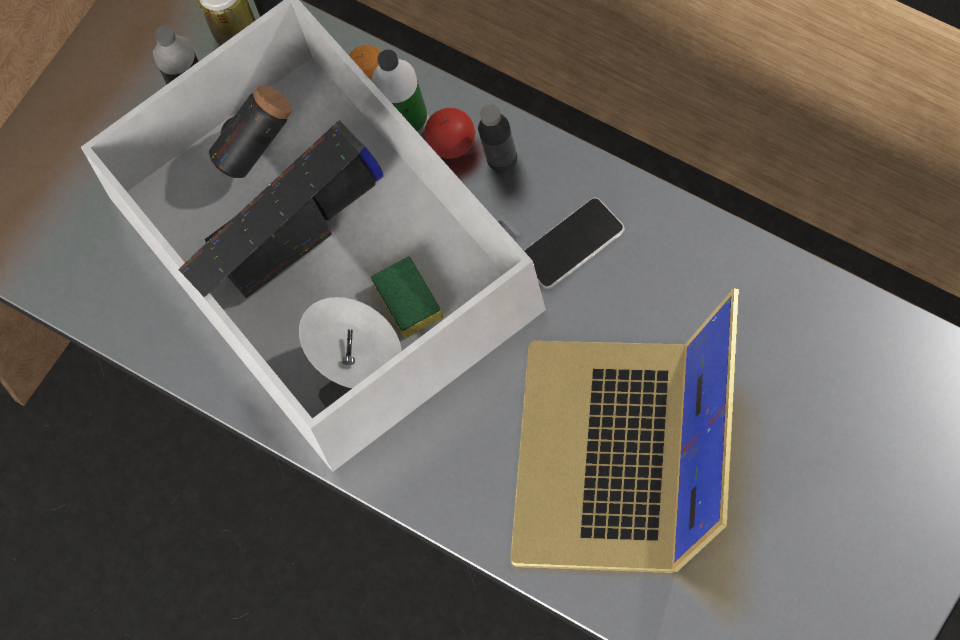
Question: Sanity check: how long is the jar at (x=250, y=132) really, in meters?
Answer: ~0.15m

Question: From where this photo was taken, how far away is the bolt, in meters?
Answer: ~3.88m

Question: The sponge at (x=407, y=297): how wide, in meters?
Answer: ~0.07m

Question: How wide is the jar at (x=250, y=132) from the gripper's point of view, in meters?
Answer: ~0.07m

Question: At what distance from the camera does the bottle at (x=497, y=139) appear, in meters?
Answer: ~4.00m

